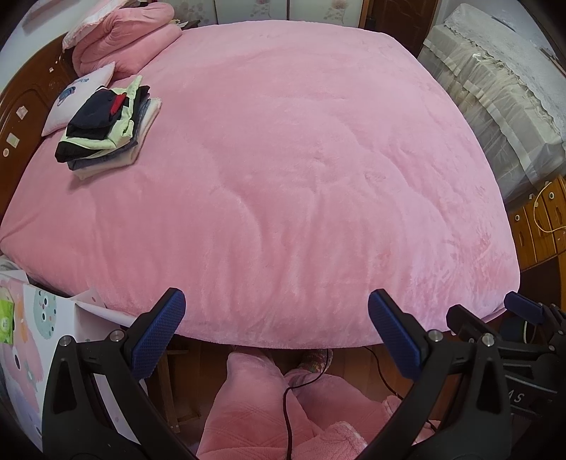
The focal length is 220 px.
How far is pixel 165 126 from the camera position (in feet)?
1.981

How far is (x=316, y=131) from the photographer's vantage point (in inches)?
23.50

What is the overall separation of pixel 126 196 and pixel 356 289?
25.05 inches

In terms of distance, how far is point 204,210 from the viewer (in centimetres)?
49.7

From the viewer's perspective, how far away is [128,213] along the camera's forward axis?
48.2cm

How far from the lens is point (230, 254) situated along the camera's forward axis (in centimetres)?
46.2

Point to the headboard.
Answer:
(21, 117)

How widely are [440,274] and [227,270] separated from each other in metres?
0.515

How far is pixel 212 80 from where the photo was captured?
27.33 inches

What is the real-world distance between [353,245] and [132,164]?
0.668 meters

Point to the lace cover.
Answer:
[496, 80]

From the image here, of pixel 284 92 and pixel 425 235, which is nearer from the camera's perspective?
pixel 425 235

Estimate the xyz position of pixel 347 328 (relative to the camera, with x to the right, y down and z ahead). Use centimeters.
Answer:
(14.5, 21.8, 41.8)

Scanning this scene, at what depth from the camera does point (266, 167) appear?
0.550 metres

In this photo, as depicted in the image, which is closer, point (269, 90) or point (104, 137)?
point (104, 137)

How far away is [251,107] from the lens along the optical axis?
0.626m

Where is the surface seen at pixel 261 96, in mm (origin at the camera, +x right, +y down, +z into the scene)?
(-66, -450, 652)

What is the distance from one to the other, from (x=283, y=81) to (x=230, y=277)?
2.314ft

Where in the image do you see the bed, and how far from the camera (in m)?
(283,177), 0.540 m
